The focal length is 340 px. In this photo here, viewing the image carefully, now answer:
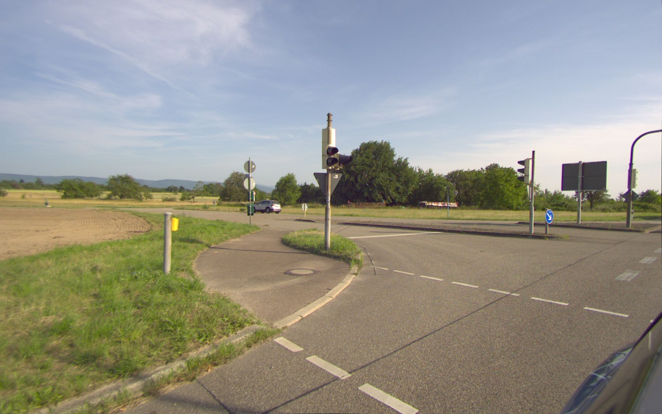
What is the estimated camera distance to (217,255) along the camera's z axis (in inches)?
355

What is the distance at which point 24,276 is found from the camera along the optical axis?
499 cm

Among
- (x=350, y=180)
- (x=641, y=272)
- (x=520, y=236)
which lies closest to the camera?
(x=641, y=272)

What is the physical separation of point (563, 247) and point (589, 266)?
13.3 feet

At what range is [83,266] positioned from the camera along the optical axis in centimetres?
587

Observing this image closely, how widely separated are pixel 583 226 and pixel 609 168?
4151mm

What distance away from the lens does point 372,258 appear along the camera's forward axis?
907cm

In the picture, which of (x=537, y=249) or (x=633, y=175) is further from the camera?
(x=633, y=175)

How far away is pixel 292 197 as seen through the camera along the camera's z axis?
68422 mm

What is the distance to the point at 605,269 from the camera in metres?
7.62

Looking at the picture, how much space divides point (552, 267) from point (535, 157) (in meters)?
9.66

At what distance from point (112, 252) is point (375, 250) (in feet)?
22.9

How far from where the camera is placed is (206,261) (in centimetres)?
816

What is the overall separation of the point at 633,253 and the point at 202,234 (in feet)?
44.7

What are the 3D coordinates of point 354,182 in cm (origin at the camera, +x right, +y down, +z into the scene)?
(612, -436, 7551)

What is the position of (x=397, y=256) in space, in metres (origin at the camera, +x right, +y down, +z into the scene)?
(1.93, 1.41, 9.38)

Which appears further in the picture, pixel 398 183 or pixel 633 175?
pixel 398 183

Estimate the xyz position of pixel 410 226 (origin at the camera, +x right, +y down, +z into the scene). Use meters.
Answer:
(4.83, 1.28, 19.66)

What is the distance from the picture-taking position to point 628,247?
11321mm

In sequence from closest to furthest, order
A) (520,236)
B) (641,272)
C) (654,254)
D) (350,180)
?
(641,272)
(654,254)
(520,236)
(350,180)

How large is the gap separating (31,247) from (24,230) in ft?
31.3

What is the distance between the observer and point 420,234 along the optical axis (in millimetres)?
15617

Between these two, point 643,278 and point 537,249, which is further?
point 537,249
